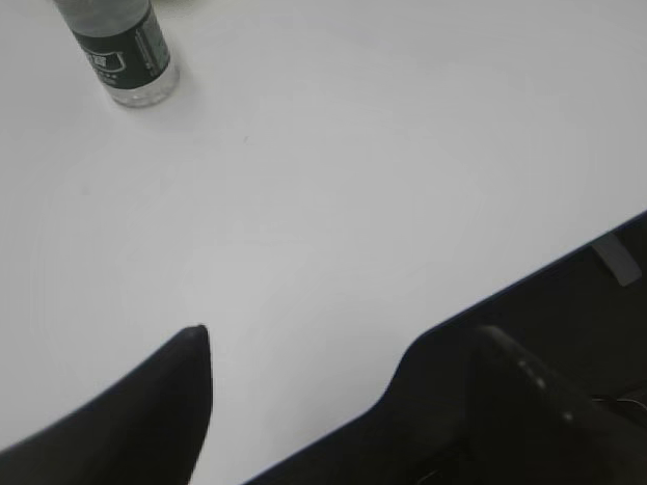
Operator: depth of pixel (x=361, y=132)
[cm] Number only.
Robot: 39.4
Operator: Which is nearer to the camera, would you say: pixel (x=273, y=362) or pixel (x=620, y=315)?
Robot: pixel (x=273, y=362)
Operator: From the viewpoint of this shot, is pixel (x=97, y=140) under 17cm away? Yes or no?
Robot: No
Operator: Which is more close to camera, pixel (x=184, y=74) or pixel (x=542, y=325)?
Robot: pixel (x=184, y=74)
